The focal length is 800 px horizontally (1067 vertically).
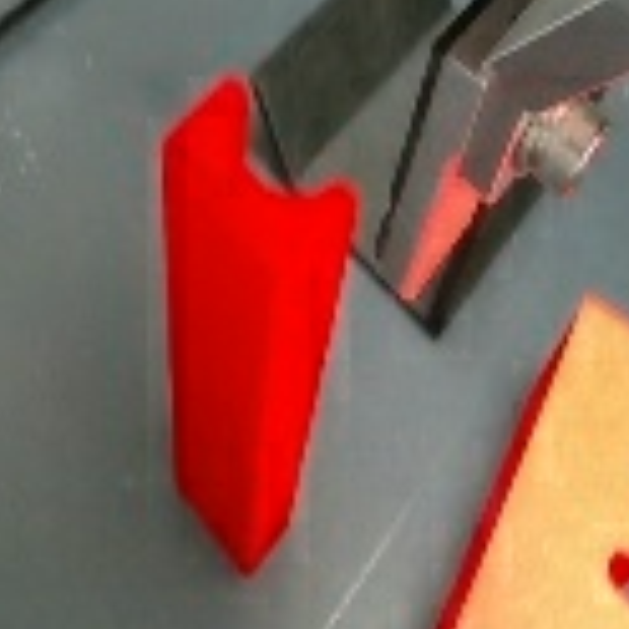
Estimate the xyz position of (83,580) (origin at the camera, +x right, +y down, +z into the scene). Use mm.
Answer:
(-81, 71, 279)

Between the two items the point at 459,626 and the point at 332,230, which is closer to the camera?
the point at 332,230

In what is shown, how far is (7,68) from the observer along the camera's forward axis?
14.19 inches

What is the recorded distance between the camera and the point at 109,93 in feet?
1.190

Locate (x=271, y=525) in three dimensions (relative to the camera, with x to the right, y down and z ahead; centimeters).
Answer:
(-1.5, 5.2, 27.0)

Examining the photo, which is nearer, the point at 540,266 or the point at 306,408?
the point at 306,408

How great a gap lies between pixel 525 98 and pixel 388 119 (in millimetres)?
268

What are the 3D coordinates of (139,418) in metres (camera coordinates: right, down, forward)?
(-0.068, 0.030, 0.304)

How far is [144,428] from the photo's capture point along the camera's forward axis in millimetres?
303

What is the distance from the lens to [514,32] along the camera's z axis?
0.340 feet

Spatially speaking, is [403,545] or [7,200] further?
[7,200]

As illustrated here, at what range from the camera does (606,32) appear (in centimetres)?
9.5

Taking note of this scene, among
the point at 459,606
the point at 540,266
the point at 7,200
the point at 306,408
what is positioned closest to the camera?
the point at 306,408

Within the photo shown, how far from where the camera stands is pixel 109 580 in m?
0.280

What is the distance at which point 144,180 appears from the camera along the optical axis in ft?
1.138

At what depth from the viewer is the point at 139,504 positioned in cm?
29.2

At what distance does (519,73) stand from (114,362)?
0.773ft

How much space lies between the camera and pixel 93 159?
1.138 feet

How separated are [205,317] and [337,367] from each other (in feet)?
0.441

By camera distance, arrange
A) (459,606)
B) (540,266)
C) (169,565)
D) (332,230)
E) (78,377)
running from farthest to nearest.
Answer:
(540,266), (78,377), (169,565), (459,606), (332,230)

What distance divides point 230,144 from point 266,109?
0.168 meters

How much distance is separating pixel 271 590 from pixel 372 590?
0.116 feet

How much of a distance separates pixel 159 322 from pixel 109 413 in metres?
0.036
